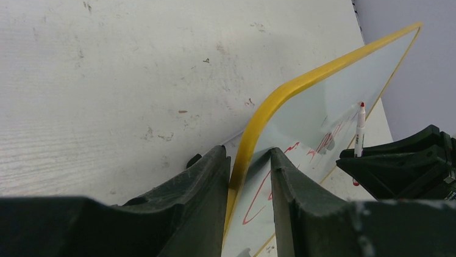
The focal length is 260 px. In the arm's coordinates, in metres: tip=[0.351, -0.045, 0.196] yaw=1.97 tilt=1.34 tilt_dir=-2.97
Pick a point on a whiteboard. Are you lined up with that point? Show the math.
Whiteboard: at (307, 112)
Going straight down, the gripper lands at: (130, 182)
Gap right in the image ≈ 0.027 m
Gap up in the image ≈ 0.025 m
Image right, in the arm's axes = (cos(yaw), sin(yaw)) = (cos(1.97), sin(1.97)) = (-0.389, 0.921)
Image up, in the arm's axes = (-sin(yaw), cos(yaw)) = (-0.921, -0.389)
Move = gap right * image right + gap up * image up = 0.027 * (-0.389, 0.921) + 0.025 * (-0.921, -0.389) = (-0.034, 0.015) m
New position = tip + move = (0.351, -0.045) + (-0.034, 0.015) = (0.317, -0.030) m
Length of the move = sqrt((-0.034)^2 + 0.015^2) = 0.037 m
Lined up (within 0.02 m)? 0.037 >= 0.02, so no
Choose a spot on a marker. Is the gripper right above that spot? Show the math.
Marker: at (359, 141)
Going straight down, the gripper lands at: (130, 182)
Gap right in the image ≈ 0.224 m
Gap up in the image ≈ 0.061 m
Image right, in the arm's axes = (cos(yaw), sin(yaw)) = (cos(1.97), sin(1.97)) = (-0.389, 0.921)
Image up, in the arm's axes = (-sin(yaw), cos(yaw)) = (-0.921, -0.389)
Move = gap right * image right + gap up * image up = 0.224 * (-0.389, 0.921) + 0.061 * (-0.921, -0.389) = (-0.143, 0.183) m
New position = tip + move = (0.351, -0.045) + (-0.143, 0.183) = (0.208, 0.138) m
Length of the move = sqrt((-0.143)^2 + 0.183^2) = 0.232 m
Lined up (within 0.02 m)? 0.232 >= 0.02, so no
